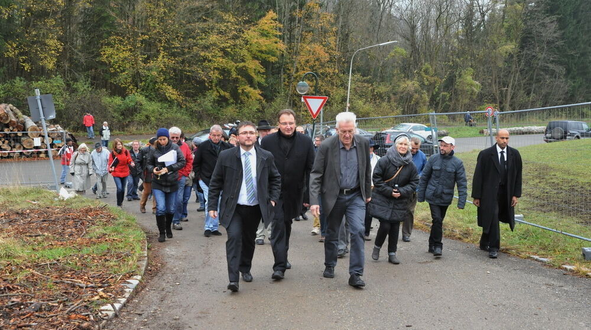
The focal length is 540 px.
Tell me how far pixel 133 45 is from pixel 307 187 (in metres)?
37.0

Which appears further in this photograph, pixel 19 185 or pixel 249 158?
pixel 19 185

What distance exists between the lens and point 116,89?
42438 mm

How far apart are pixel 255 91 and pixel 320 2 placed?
35.8 feet

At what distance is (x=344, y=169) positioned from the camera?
6.45 m

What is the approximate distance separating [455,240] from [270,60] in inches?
1543

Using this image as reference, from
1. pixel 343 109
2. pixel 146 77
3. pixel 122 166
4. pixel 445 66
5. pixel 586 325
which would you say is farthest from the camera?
pixel 445 66

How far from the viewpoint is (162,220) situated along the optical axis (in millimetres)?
9164

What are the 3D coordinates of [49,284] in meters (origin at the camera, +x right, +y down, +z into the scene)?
(-2.66, 1.29, 5.83)

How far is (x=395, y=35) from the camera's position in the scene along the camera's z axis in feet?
186

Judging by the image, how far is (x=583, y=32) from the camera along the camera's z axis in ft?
196

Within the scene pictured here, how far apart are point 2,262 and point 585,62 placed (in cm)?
6551

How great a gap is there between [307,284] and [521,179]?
3.76m

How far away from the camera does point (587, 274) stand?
6.72 m

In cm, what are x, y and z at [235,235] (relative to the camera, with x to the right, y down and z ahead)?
(-69, 80, 619)

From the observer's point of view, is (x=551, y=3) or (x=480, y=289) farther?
(x=551, y=3)

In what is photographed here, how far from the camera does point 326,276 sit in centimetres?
673

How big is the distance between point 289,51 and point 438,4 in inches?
685

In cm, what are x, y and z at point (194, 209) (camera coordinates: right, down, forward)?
(-252, 110, 1348)

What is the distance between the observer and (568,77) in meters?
60.2

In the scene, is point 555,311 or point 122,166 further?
point 122,166

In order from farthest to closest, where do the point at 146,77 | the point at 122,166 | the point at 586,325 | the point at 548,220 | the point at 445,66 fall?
the point at 445,66 > the point at 146,77 > the point at 122,166 > the point at 548,220 > the point at 586,325

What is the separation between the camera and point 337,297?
591cm
